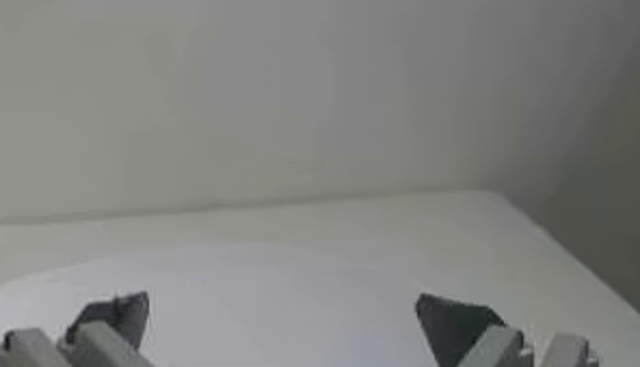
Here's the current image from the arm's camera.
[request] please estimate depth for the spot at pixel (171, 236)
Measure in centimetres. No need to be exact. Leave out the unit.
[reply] 60
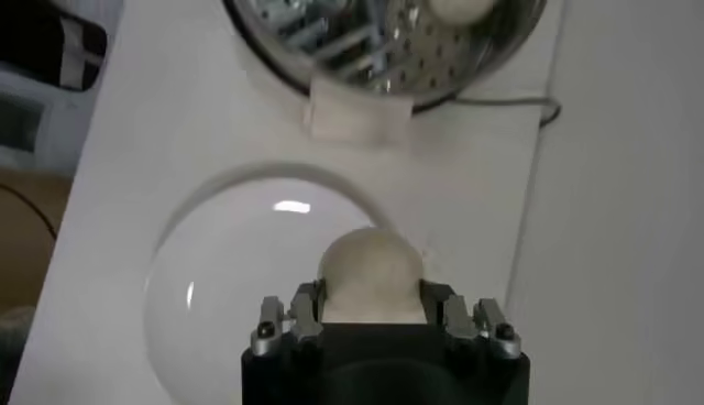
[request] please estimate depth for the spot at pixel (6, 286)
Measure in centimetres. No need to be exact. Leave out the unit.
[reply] 101
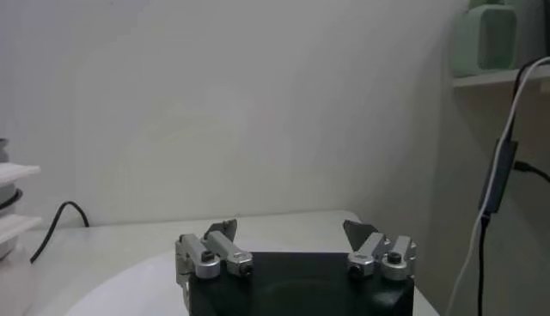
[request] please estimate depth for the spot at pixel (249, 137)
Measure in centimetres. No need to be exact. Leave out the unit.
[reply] 62
